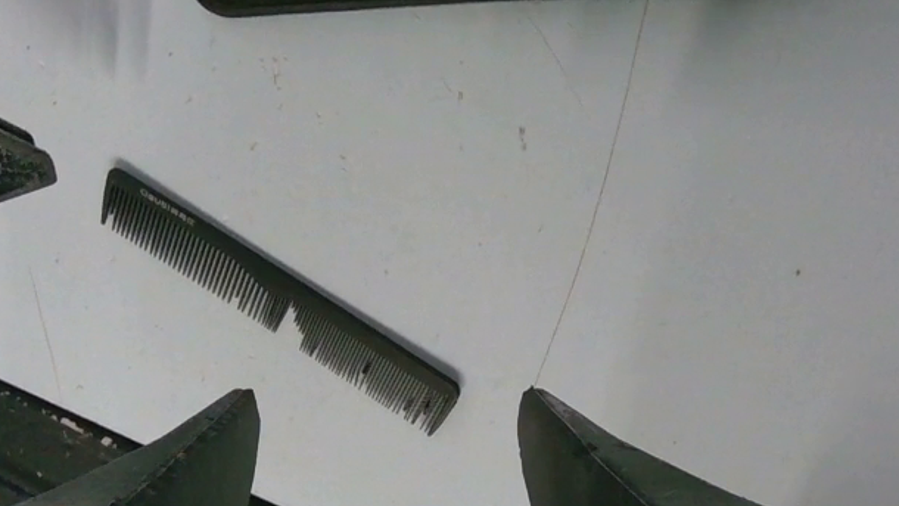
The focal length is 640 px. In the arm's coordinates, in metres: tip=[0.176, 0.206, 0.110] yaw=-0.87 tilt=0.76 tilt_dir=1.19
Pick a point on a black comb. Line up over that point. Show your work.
Black comb: at (152, 217)
Where the gripper would land: (495, 321)
Offset right in the image: about -0.156 m
Offset up in the image: about 0.035 m
Image right, in the arm's axes = (cos(yaw), sin(yaw)) = (cos(-0.87), sin(-0.87)) = (0.645, -0.764)
Image up, in the arm's axes = (-sin(yaw), cos(yaw)) = (0.764, 0.645)
Move = offset right * image right + offset up * image up = -0.156 * (0.645, -0.764) + 0.035 * (0.764, 0.645) = (-0.074, 0.142) m
New position = tip + move = (0.176, 0.206) + (-0.074, 0.142) = (0.102, 0.348) m
Length of the move = sqrt((-0.074)^2 + 0.142^2) = 0.160 m
Lined up before the move (within 0.02 m)? 0.160 >= 0.02, so no
